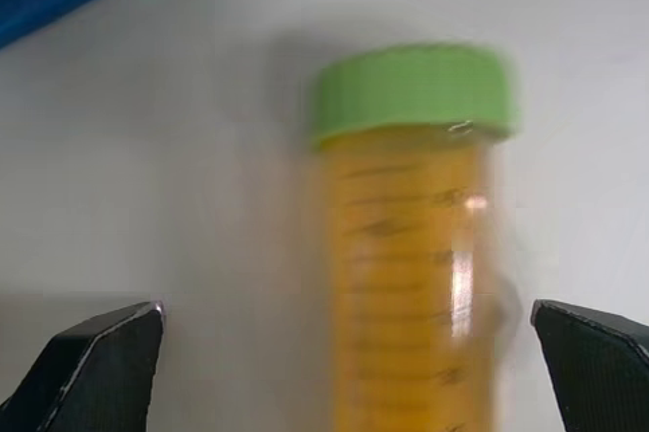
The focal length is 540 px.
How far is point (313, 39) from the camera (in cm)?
10.5
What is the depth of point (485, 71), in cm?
8.4
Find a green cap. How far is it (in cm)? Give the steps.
Pixel: (415, 83)
Opposite edges: (313, 96), (509, 88)
Span in pixels = sqrt((509 - 313)^2 + (96 - 88)^2) = 196 px
Actual span ≈ 3.2 cm
Depth = focal length * actual span / span in pixels = 540 * 3.2 / 196 = 8.8 cm
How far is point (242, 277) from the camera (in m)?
0.10
